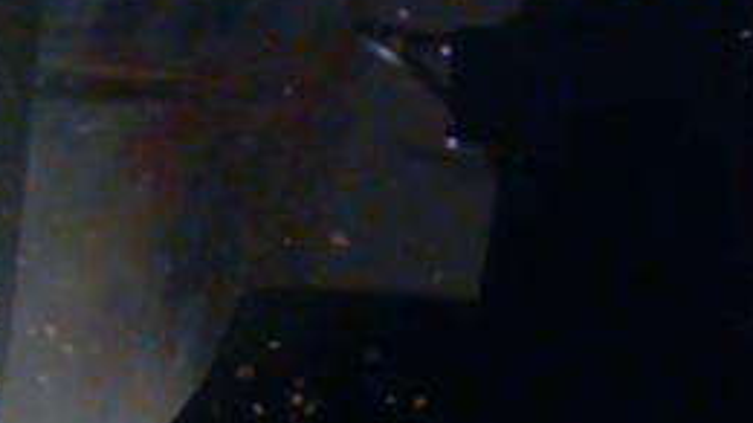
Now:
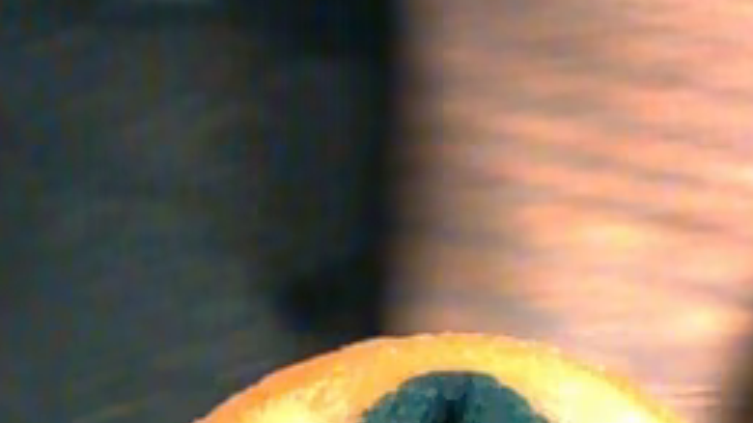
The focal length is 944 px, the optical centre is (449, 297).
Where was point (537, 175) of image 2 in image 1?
out of view
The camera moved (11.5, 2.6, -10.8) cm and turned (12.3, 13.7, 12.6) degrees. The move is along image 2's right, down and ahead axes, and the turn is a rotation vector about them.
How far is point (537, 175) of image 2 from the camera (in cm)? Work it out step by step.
Match in image 1: out of view, so can't triangulate
Estimated depth ≈ 22.1 cm
